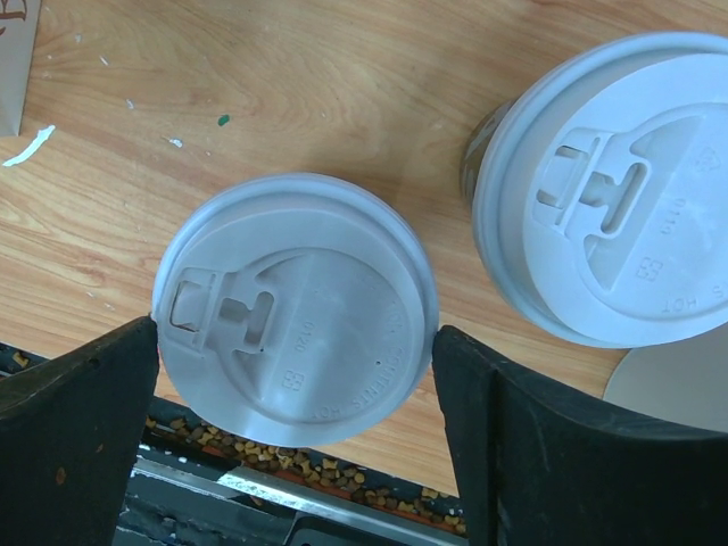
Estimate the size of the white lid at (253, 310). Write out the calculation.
Physical size: about 8.5 cm
Edges: (151, 310), (437, 310)
Apparent size = 437 - 151 = 286 px
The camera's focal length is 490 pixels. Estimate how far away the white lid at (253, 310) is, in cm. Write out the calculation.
Distance from the camera = focal length * physical size / apparent size = 490 * 8.5 / 286 = 14.6 cm
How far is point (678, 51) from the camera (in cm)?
11.8
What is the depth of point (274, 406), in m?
0.150
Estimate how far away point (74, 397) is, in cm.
9.7
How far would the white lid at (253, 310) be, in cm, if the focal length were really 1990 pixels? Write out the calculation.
Distance from the camera = focal length * physical size / apparent size = 1990 * 8.5 / 286 = 59.1 cm
